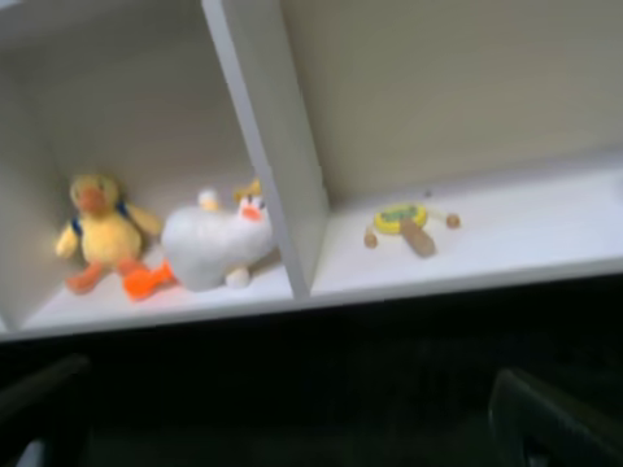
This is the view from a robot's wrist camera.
Prompt: Tell me how far it is between the point at (535, 191) and the point at (392, 190).
1) 5.8 in
2) 4.1 in
3) 2.9 in
Response: 1

Prompt: What's the distance to the point at (540, 391) from the camera position?
1) 1.7 in
2) 3.2 in
Response: 2

Prompt: Between the point at (327, 87) and the point at (344, 365), which is nearer the lens?
1) the point at (327, 87)
2) the point at (344, 365)
Response: 2

Prompt: Is the point at (392, 190) or the point at (589, 288) the nearer one?
1) the point at (589, 288)
2) the point at (392, 190)
Response: 1

Prompt: Check which of the point at (428, 428) and the point at (535, 191) is farther from the camera.
1) the point at (428, 428)
2) the point at (535, 191)
Response: 2

Prompt: Estimate the real-world distance between the point at (428, 428) and the point at (344, 365).
1) 2.4 in
2) 3.9 in
Response: 2

